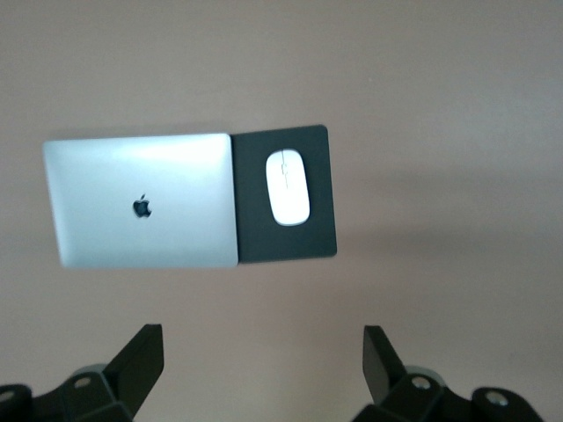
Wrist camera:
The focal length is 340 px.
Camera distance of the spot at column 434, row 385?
0.103 m
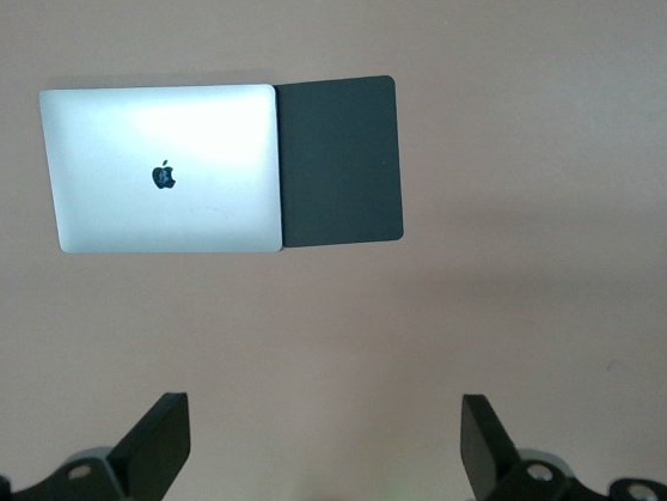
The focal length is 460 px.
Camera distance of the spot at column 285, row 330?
0.647 m
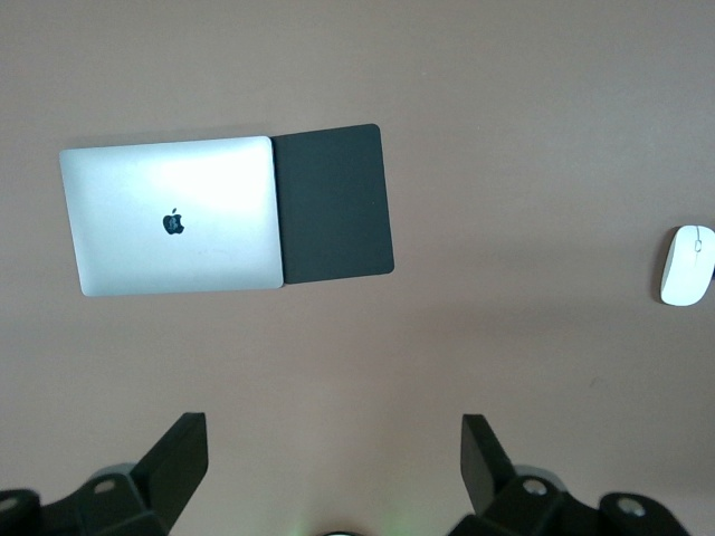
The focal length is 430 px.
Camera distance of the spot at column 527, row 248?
0.611 m
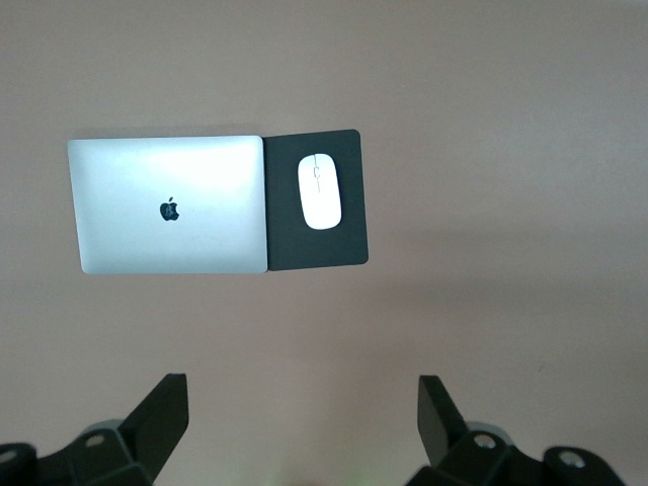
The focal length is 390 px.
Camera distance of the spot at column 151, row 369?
0.661 m
